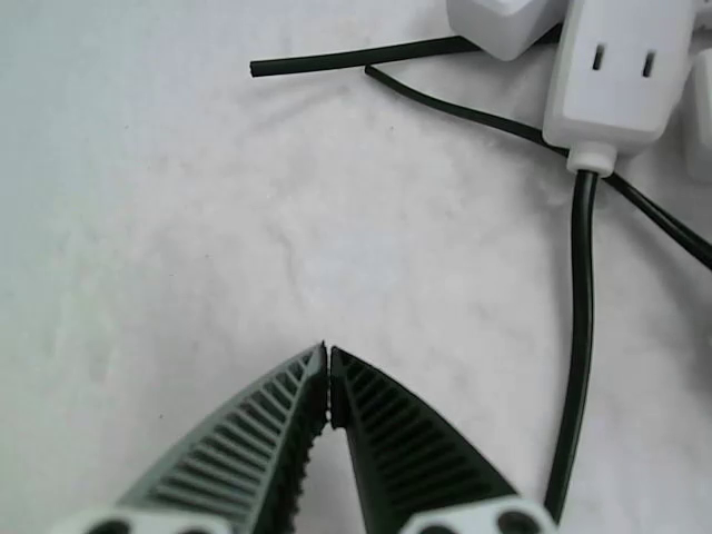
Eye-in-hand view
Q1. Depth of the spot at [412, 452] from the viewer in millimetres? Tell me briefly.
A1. Approximately 90 mm.

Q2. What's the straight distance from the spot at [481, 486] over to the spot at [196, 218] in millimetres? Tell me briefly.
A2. It comes to 122 mm.

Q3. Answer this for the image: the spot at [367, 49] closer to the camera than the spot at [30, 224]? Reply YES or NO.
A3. YES

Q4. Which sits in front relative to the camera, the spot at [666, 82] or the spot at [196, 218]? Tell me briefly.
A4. Going with the spot at [666, 82].

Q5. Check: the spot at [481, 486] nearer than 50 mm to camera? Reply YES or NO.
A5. NO

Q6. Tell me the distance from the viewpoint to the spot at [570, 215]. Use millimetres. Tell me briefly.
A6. Looks like 134 mm.

